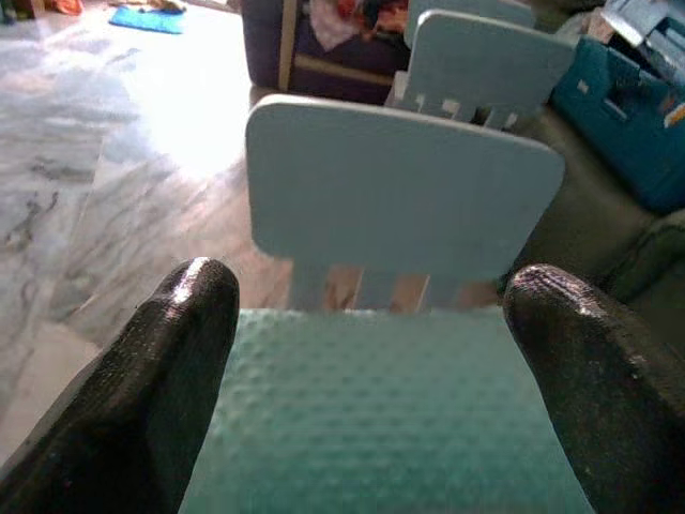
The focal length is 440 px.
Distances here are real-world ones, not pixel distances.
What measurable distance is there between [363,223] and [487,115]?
774mm

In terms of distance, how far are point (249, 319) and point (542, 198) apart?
1.242 feet

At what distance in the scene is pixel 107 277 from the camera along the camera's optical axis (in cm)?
103.8

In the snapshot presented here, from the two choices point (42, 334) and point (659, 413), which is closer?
point (659, 413)

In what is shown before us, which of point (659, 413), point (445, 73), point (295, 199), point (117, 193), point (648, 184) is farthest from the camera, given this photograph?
point (117, 193)

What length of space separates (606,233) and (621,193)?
108 mm

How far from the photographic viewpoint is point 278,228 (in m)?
0.51

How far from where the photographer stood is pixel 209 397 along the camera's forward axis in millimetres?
88

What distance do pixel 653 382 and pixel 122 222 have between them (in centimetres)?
130.7

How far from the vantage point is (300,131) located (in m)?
0.46

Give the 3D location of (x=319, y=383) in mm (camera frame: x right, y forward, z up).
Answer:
(-27, 416, -125)

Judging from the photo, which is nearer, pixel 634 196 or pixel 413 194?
pixel 413 194

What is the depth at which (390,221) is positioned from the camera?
524mm

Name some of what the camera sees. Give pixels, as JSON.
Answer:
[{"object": "pillow", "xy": [374, 418]}]

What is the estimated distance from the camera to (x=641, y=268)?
802 millimetres

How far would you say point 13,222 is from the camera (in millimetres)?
1104

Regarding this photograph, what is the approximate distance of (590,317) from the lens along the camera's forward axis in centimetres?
7.5

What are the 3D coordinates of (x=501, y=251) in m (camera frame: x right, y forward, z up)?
(0.201, 0.567, 0.004)
